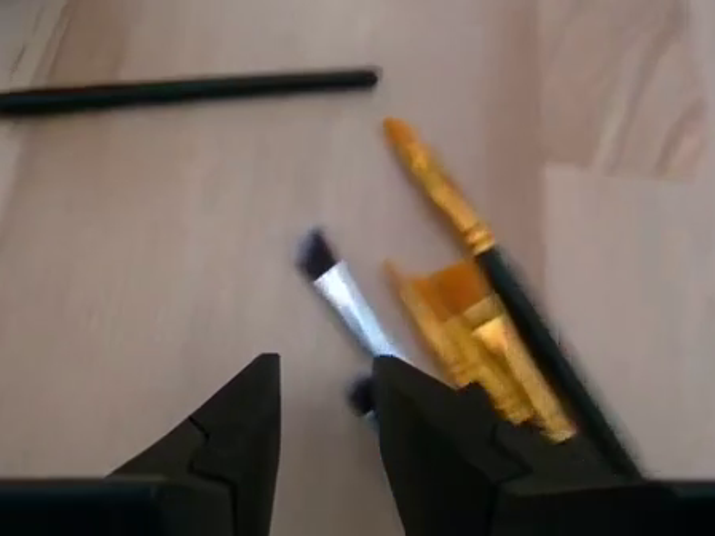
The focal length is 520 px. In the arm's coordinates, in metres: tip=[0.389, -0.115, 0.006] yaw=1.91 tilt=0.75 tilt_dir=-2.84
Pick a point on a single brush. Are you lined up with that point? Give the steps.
Single brush: pixel (85, 96)
Going straight down, the gripper lands at: (324, 392)
Gap right in the image ≈ -0.064 m
Gap up in the image ≈ 0.080 m
Image right, in the arm's axes = (cos(yaw), sin(yaw)) = (cos(1.91), sin(1.91)) = (-0.333, 0.943)
Image up, in the arm's axes = (-sin(yaw), cos(yaw)) = (-0.943, -0.333)
Move = gap right × image right + gap up × image up = -0.064 × (-0.333, 0.943) + 0.080 × (-0.943, -0.333) = (-0.054, -0.087) m
Goal = tip + move = (0.389, -0.115) + (-0.054, -0.087) = (0.335, -0.202) m
Length of the move = √((-0.054)² + (-0.087)²) = 0.102 m
Lined up (within 0.02 m)? 0.102 ≥ 0.02, so no
